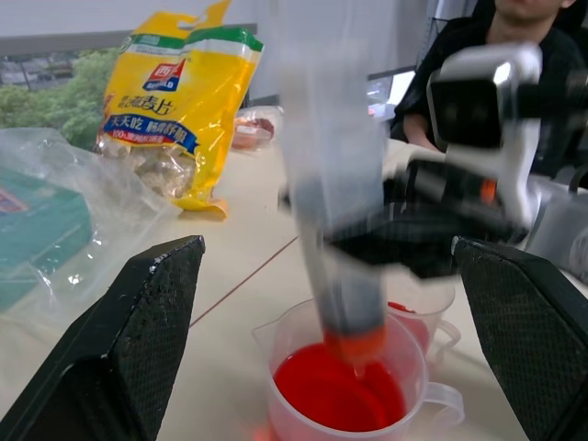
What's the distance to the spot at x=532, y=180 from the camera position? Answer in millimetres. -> 191
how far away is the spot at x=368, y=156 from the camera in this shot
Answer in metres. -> 0.136
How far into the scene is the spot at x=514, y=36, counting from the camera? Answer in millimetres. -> 896
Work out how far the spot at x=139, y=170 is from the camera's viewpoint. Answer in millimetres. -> 474
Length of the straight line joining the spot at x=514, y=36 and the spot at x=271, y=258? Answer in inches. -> 35.5
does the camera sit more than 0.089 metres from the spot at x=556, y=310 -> nope
